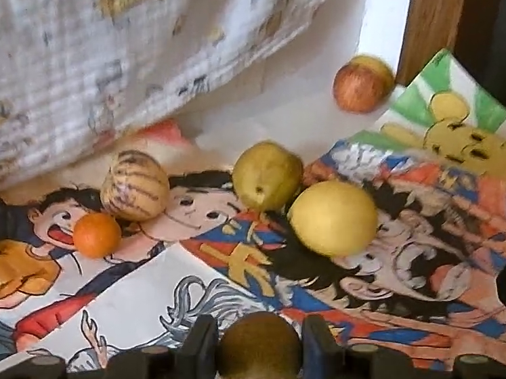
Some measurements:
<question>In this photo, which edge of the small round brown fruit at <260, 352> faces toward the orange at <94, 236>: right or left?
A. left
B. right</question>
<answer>A</answer>
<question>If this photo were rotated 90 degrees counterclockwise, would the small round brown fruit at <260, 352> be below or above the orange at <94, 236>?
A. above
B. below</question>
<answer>A</answer>
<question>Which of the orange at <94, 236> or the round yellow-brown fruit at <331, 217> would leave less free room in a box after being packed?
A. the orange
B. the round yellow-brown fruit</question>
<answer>B</answer>
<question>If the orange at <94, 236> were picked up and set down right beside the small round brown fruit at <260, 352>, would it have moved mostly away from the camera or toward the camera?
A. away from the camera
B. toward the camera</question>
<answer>B</answer>
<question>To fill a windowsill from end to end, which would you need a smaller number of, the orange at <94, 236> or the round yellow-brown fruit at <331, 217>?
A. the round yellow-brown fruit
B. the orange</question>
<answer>A</answer>
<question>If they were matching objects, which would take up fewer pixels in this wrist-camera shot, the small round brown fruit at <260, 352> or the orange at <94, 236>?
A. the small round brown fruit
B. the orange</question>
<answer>B</answer>
